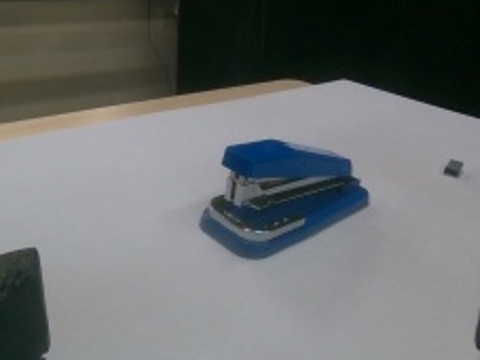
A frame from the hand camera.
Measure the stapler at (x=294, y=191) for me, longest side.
The longest measurement of the stapler at (x=294, y=191) is around 4.2 inches.
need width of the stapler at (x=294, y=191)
The stapler at (x=294, y=191) measures 2.8 inches across.
